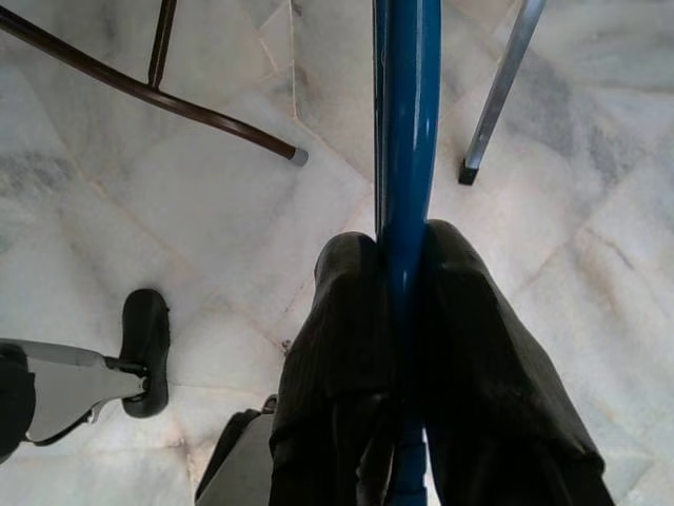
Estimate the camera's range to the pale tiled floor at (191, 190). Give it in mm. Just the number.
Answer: 650
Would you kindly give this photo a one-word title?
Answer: Grasping
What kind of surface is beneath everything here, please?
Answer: A pale, marble-like floor
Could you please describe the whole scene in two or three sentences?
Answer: Two dark gripper fingers reach in from the bottom of the view, with a glossy blue bar running between them. Below is a pale, marble-like floor with grey and brownish veining. A brown metal leg is at the upper left, a silver one with a dark foot is at the upper right, and a black and grey object with a dark rounded pad is at the lower left.
